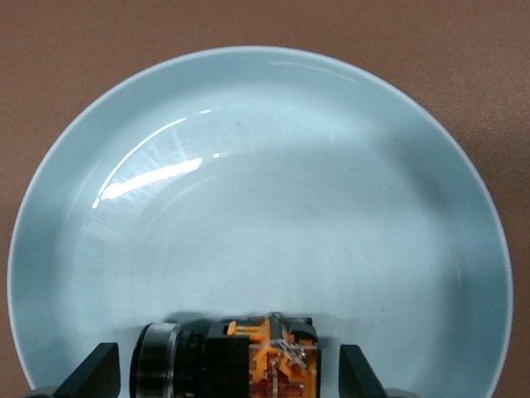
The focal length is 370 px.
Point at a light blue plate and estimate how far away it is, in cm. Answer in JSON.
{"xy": [235, 181], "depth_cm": 14.8}
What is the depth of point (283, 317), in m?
0.152
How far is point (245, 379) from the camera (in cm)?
12.9
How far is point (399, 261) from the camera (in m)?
0.145
